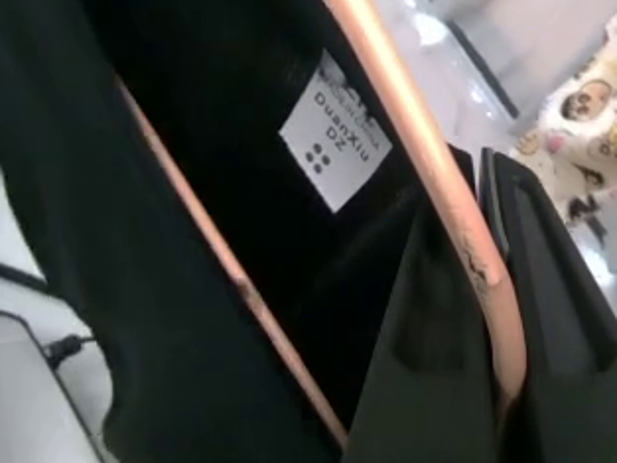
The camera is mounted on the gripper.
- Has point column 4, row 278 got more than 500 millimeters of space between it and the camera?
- Yes.
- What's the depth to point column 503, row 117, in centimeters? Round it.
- About 157 centimeters.
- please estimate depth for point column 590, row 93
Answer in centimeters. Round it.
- About 53 centimeters.
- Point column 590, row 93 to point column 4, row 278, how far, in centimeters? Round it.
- About 94 centimeters.
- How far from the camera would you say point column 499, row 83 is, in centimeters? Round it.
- About 158 centimeters.
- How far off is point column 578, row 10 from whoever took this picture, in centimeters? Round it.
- About 133 centimeters.
